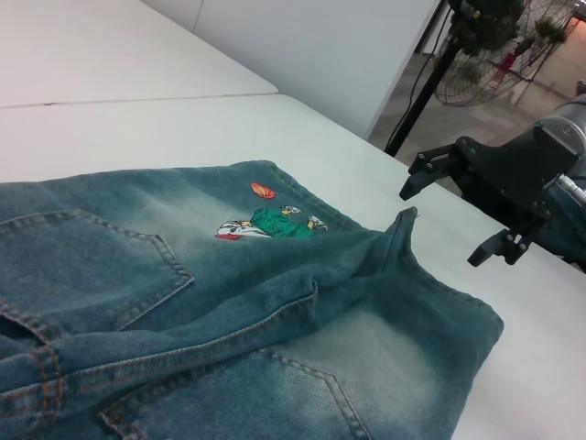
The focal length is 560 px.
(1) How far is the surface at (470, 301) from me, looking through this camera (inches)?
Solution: Looks like 19.4 in.
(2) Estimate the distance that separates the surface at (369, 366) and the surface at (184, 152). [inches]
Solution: My estimate is 11.8 in.
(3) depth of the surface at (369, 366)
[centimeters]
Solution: It's 38.9 cm away.
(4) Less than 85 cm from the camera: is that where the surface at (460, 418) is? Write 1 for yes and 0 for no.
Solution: 1
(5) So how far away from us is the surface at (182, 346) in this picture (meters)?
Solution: About 0.289 m.
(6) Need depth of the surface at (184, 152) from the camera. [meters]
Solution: About 0.574 m.
